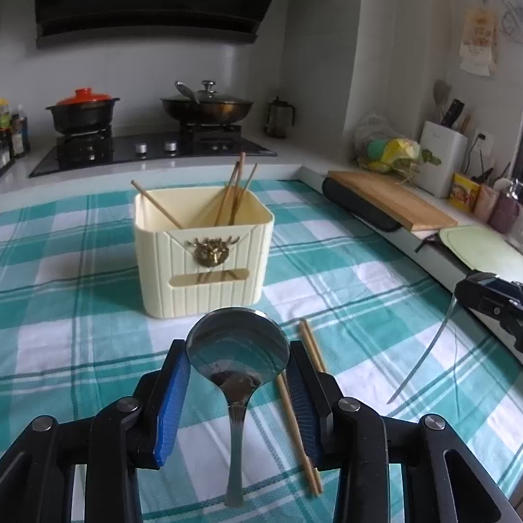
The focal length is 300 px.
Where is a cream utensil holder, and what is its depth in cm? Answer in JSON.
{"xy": [181, 279], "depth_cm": 33.9}
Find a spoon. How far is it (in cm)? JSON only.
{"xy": [234, 346], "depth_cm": 11.1}
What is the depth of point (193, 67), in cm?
101.9
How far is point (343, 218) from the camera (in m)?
0.69
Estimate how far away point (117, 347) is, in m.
0.32
